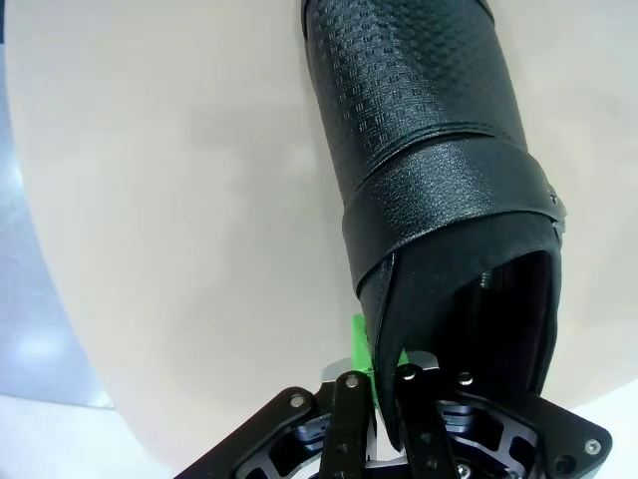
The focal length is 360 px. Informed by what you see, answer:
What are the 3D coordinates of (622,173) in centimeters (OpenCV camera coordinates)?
(19.8, -5.6, 17.8)

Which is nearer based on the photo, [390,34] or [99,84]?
[390,34]

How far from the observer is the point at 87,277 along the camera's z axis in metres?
0.192

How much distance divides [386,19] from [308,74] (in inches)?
2.27

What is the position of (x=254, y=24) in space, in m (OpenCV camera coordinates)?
(-0.034, -0.110, 0.144)

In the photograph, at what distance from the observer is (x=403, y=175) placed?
0.098 meters

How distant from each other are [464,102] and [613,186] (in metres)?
0.167

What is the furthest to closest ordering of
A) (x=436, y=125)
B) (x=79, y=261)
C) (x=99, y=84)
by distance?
(x=79, y=261) > (x=99, y=84) > (x=436, y=125)

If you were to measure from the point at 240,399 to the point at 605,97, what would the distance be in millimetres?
313

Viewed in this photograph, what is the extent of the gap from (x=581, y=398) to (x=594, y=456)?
282 mm

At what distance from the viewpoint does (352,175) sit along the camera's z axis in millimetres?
112

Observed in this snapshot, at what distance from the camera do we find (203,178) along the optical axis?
17.3 cm

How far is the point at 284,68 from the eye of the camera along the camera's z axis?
15.4 centimetres

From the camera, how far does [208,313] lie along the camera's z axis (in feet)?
0.668

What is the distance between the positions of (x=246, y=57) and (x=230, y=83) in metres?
0.015

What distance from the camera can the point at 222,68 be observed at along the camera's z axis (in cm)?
15.2

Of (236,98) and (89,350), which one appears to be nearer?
(236,98)

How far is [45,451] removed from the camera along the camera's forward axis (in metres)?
1.598

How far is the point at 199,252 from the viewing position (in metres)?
0.189

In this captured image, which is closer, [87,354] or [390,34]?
[390,34]

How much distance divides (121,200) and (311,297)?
0.121 metres

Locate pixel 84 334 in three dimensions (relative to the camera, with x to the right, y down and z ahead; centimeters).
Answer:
(-17.0, 5.4, 21.0)

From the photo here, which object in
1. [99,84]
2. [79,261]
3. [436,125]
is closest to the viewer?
[436,125]
